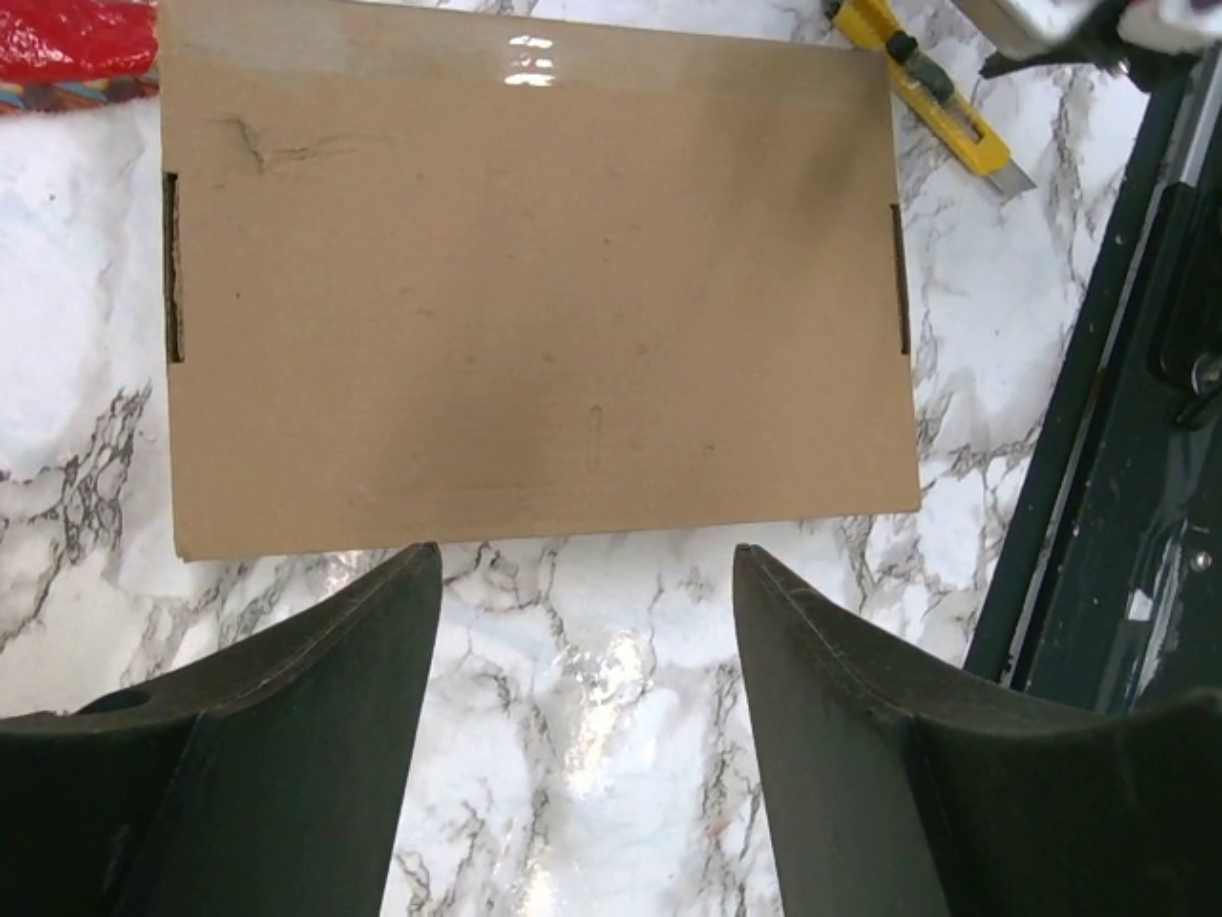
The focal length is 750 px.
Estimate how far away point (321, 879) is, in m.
0.090
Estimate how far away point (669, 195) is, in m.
0.267
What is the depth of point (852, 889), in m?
0.076
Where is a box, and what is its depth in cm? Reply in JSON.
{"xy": [510, 277], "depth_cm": 25.3}
